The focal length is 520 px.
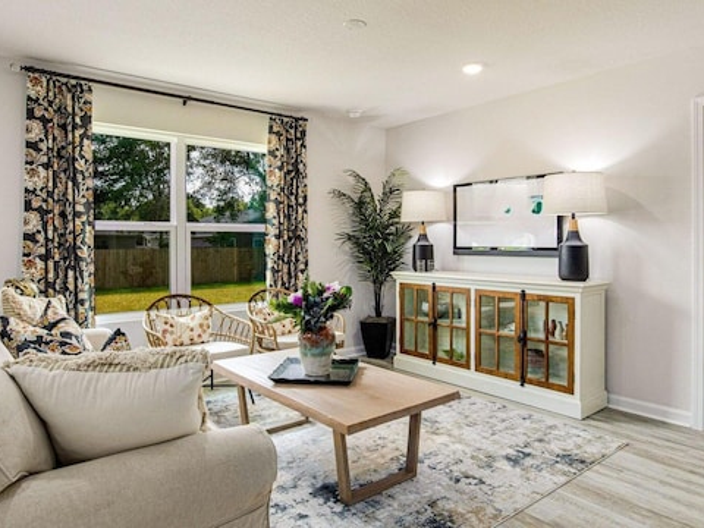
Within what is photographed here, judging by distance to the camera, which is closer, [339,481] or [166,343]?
[339,481]

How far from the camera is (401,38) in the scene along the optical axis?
10.6ft

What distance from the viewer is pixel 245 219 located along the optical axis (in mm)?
4952

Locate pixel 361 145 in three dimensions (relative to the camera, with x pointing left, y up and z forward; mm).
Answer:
(-100, 1279, 5600)

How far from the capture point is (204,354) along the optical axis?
55.2 inches

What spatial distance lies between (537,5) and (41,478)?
3002 mm

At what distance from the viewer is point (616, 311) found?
3865 mm

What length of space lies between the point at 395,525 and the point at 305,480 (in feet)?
1.93

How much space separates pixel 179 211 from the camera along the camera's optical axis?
4.45m

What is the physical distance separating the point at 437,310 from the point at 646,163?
1.97 meters

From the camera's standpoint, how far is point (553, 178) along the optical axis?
381 cm

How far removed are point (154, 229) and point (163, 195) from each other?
0.31 metres

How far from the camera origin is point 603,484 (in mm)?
2634

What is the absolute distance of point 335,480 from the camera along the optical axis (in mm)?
2657

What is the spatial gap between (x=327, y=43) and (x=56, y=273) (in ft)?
8.11

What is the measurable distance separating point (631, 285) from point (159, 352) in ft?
11.5

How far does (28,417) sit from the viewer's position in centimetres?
124

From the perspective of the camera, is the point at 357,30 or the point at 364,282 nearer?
the point at 357,30

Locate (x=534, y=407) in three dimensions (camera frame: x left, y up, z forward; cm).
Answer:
(-135, -106, 386)

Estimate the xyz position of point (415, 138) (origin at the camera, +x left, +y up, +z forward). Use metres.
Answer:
(-0.67, 1.32, 5.44)

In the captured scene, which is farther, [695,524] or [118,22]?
[118,22]

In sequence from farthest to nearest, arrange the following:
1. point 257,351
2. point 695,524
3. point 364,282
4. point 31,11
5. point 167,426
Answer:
1. point 364,282
2. point 257,351
3. point 31,11
4. point 695,524
5. point 167,426

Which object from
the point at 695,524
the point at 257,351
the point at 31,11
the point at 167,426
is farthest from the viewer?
the point at 257,351
